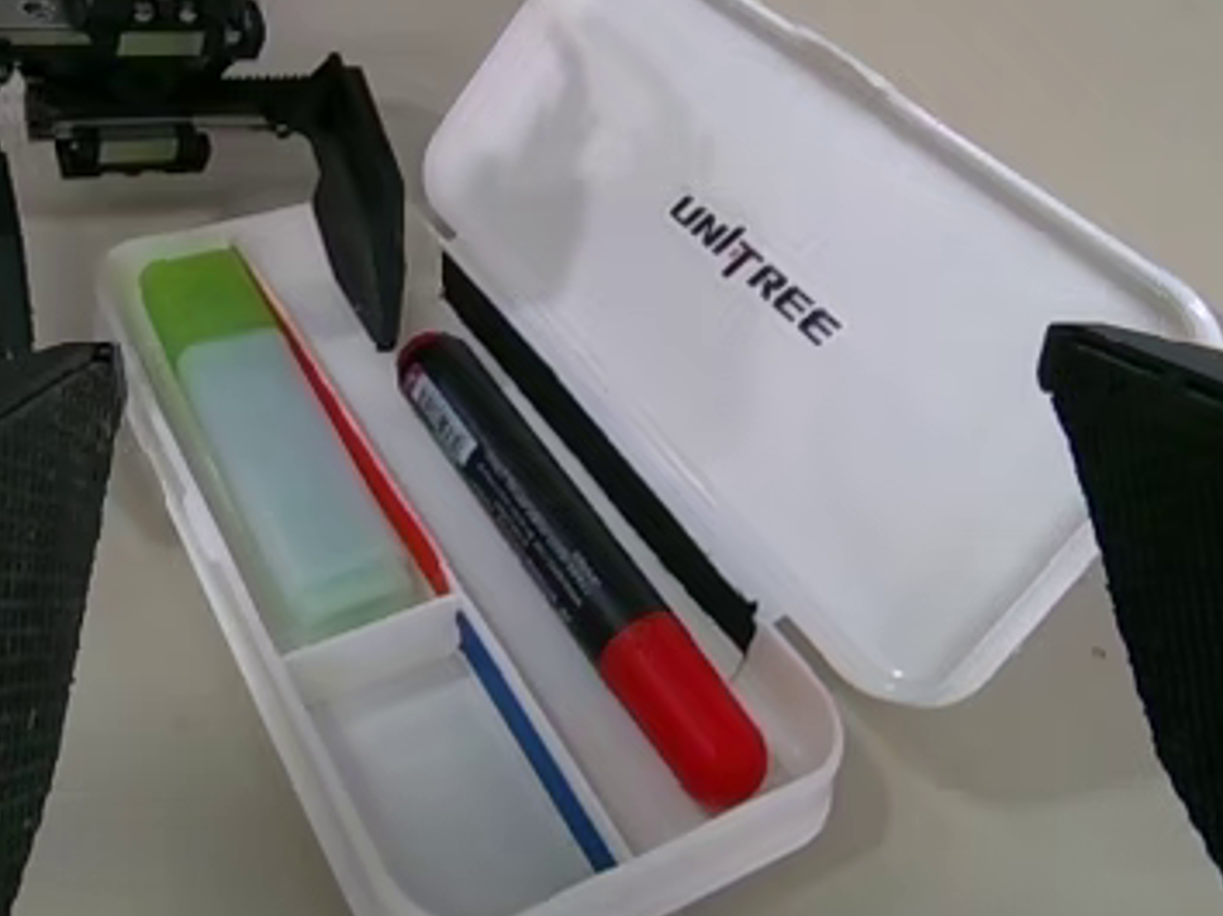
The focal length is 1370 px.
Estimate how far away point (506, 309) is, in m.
0.34
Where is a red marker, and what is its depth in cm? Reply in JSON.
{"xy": [647, 658], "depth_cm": 25.3}
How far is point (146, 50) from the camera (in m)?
0.31
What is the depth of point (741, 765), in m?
0.24
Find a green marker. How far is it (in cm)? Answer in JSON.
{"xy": [333, 561], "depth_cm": 28.5}
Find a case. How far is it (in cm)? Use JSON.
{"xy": [779, 278], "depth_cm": 29.3}
